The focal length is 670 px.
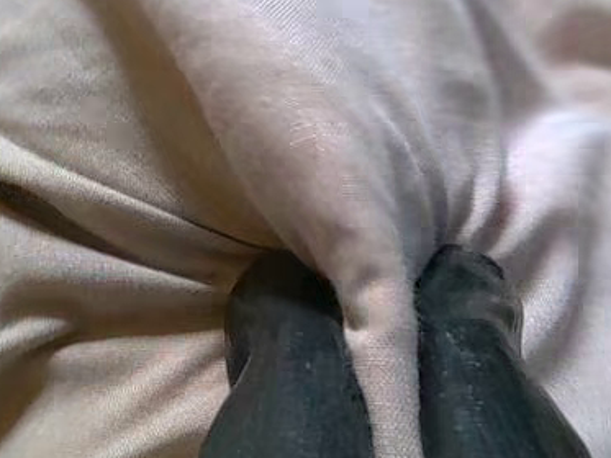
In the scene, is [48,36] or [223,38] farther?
[48,36]

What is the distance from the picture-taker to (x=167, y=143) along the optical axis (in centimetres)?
9.9

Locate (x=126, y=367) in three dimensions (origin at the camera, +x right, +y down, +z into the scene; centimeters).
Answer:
(-2.8, 2.2, 10.5)

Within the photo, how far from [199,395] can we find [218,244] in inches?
0.91

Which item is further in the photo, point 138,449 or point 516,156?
point 516,156

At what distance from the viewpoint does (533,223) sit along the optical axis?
0.357 feet

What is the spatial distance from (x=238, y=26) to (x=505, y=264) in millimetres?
57

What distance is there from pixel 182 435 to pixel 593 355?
0.066 m

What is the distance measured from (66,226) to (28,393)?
0.028 metres

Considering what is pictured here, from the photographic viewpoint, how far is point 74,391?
0.105 m

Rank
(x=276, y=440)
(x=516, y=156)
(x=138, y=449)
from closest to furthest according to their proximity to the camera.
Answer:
(x=276, y=440) → (x=138, y=449) → (x=516, y=156)

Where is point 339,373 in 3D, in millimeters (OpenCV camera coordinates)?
(3, 14, 64)

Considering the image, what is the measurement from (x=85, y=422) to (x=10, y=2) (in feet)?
0.231

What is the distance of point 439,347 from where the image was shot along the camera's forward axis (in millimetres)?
65

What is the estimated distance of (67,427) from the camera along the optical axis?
10.3 cm

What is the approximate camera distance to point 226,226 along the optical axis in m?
0.100

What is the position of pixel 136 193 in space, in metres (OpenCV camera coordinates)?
(-0.026, -0.005, 0.101)

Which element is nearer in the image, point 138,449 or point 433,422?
point 433,422

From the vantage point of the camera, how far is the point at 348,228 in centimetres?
6.7

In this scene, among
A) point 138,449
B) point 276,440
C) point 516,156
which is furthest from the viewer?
point 516,156

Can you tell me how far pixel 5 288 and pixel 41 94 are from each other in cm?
3.1

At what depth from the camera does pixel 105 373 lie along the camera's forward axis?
10.5 centimetres

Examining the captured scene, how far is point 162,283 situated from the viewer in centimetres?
10.3
